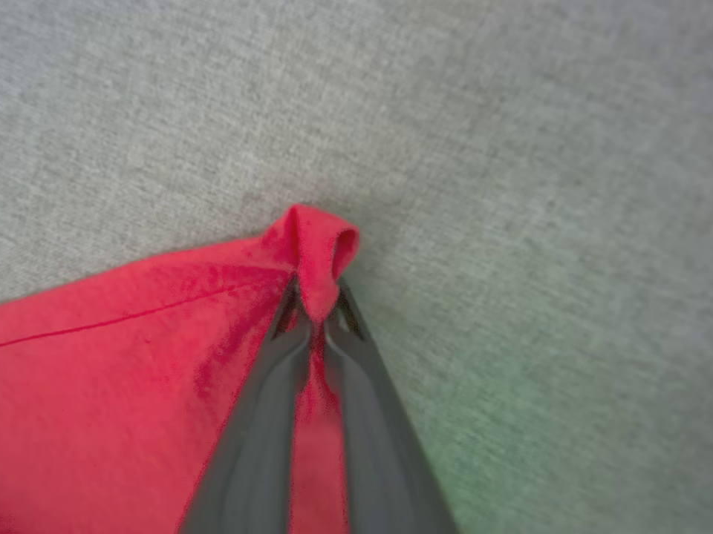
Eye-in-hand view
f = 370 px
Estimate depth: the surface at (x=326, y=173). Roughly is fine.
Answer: 9 cm.
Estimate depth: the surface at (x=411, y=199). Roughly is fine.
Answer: 9 cm.
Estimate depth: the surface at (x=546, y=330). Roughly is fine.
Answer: 9 cm.
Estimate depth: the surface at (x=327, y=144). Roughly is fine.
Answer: 9 cm.
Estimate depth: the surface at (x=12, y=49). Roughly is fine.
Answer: 8 cm.
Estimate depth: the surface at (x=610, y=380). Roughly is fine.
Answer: 10 cm.
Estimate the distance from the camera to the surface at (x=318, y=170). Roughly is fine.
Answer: 9 cm.
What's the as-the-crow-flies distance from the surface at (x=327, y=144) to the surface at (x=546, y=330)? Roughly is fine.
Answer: 7 cm.
